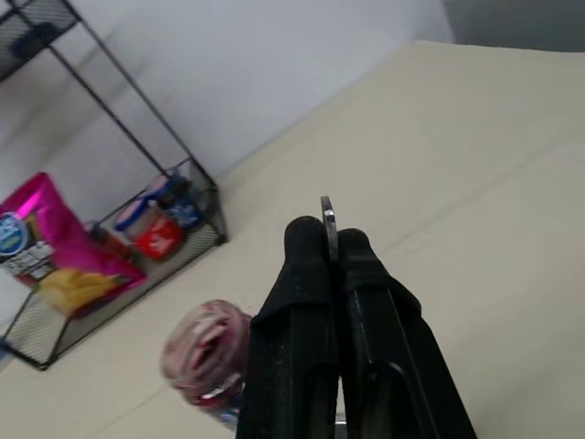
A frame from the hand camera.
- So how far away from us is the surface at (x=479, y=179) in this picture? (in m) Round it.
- Approximately 0.29 m.
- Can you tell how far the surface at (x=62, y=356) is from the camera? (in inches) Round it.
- Close to 19 in.
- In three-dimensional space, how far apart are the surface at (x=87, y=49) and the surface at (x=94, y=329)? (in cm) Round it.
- The distance is about 41 cm.
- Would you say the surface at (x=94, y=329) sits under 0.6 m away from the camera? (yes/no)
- yes
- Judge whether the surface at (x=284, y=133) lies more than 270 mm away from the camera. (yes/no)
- yes
